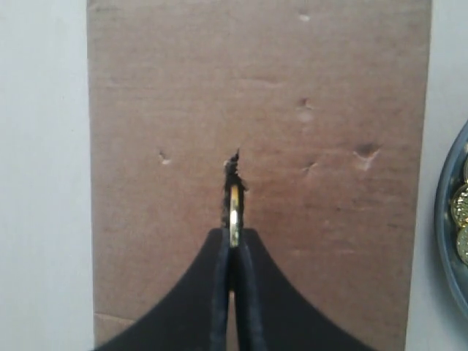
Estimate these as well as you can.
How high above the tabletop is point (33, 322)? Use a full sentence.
Point (33, 322) is 0.0 cm above the tabletop.

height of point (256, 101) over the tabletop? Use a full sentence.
Relative to the tabletop, the height of point (256, 101) is 10.7 cm.

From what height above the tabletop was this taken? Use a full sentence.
The camera is 24.1 cm above the tabletop.

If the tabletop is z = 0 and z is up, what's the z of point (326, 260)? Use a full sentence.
Measured up from the tabletop, point (326, 260) is at 10.6 cm.

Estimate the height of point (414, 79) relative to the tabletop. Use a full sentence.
Measured up from the tabletop, point (414, 79) is at 10.7 cm.

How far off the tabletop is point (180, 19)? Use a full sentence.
Point (180, 19) is 10.7 cm above the tabletop.

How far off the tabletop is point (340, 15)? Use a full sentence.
Relative to the tabletop, the height of point (340, 15) is 10.7 cm.

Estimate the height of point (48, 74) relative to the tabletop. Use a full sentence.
Point (48, 74) is 0.0 cm above the tabletop.

